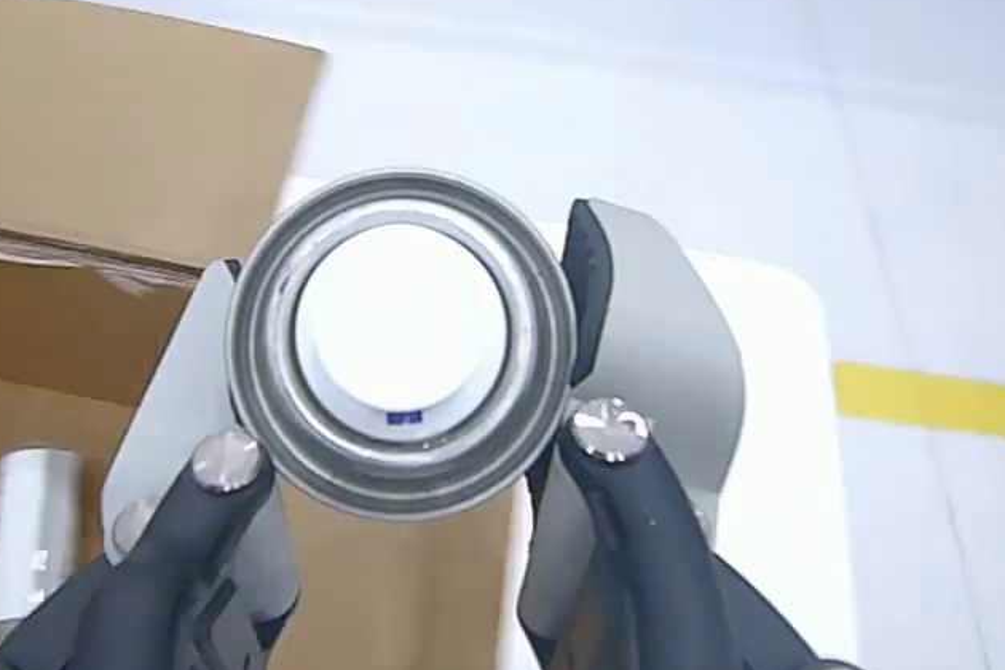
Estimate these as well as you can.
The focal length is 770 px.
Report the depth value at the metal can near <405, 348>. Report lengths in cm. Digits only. 9.9
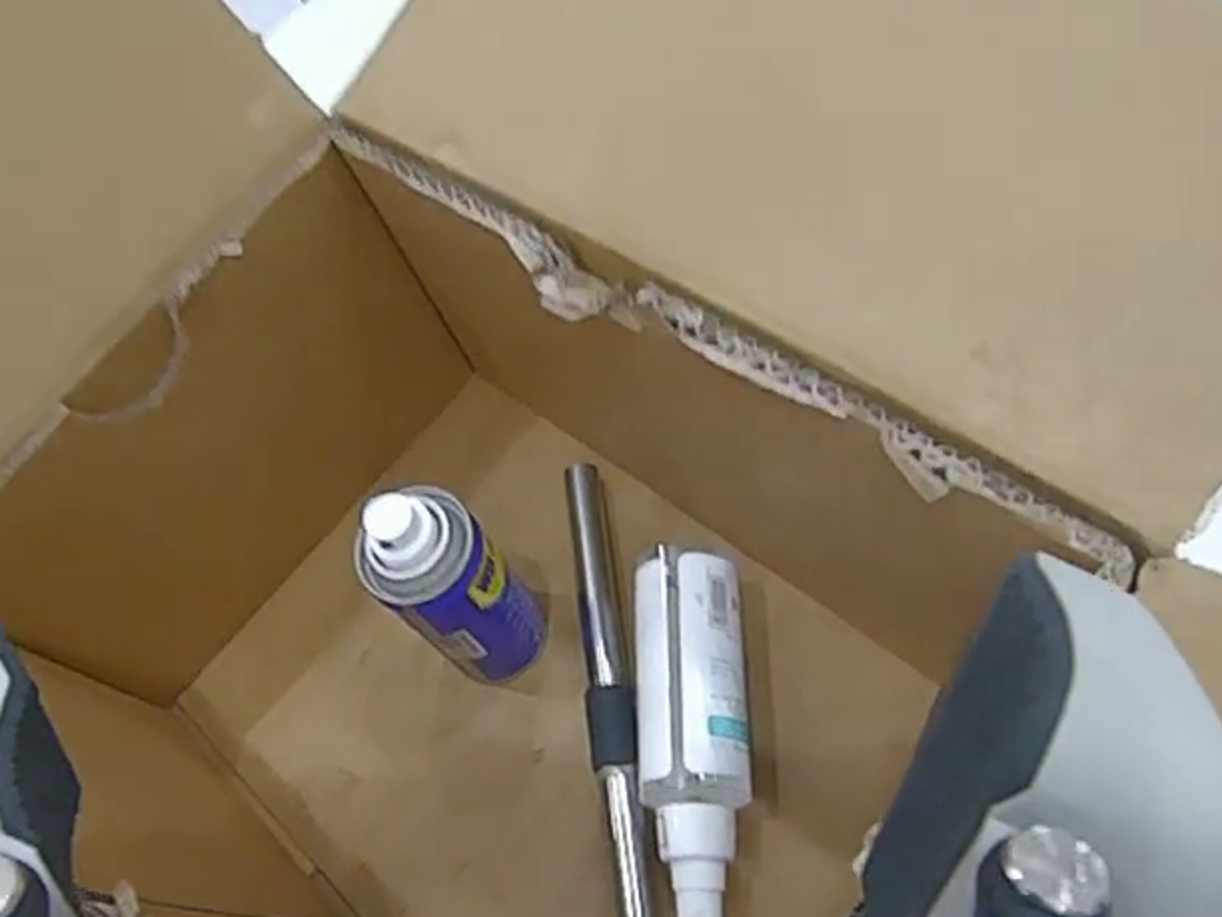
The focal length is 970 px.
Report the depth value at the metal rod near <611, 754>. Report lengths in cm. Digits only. 35.7
